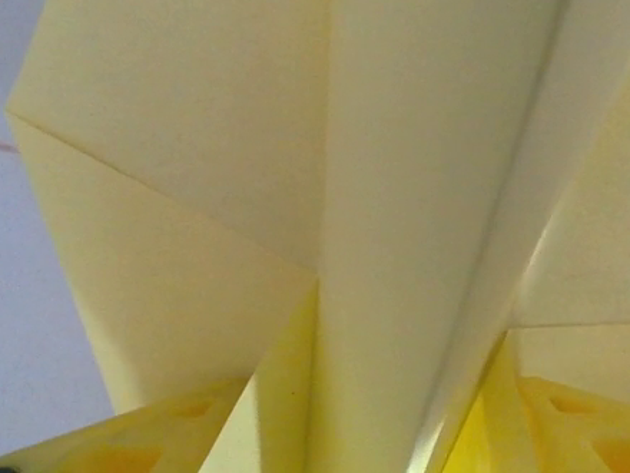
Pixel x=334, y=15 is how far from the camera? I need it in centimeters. Approximately 8.3 cm.
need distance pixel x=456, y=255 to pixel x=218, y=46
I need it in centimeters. 4.9 cm
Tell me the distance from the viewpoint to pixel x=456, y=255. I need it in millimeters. 86 mm.
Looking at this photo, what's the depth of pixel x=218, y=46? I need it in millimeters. About 87 mm.
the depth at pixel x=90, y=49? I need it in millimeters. Pixel x=90, y=49 sits about 92 mm away.
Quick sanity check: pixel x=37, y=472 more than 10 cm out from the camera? No
